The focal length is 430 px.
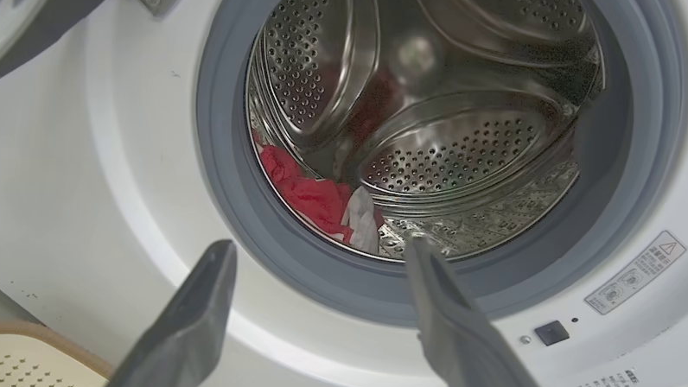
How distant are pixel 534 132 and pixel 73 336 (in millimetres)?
715

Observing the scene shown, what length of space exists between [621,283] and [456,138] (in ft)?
1.362

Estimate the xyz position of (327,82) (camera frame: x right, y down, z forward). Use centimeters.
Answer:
(-2.9, -17.6, 70.2)

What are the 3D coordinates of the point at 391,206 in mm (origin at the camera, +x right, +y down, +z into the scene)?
(82, 26, 771)

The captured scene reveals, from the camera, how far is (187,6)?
0.993ft

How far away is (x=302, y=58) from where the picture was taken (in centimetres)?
69.3

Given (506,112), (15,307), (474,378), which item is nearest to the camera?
(474,378)

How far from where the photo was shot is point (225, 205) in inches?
14.57

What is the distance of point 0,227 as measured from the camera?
0.409m

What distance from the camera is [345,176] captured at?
0.771m

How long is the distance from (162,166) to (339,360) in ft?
0.848

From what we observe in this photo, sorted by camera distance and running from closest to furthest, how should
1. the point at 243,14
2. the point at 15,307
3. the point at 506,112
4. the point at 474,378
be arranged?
1. the point at 474,378
2. the point at 243,14
3. the point at 15,307
4. the point at 506,112

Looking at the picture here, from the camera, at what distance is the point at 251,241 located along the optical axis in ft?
1.256

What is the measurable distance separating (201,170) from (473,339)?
12.85 inches

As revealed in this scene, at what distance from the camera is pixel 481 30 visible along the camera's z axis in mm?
629

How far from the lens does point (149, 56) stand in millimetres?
323

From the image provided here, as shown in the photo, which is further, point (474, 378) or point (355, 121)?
point (355, 121)

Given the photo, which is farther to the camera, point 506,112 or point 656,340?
point 506,112

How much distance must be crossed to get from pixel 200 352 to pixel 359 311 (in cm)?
33.2

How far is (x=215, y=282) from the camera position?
9.1cm

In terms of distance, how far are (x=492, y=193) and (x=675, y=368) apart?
42.8 centimetres

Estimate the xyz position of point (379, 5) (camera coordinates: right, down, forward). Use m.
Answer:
(0.048, -0.265, 0.628)

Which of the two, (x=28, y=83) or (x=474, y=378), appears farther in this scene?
(x=28, y=83)
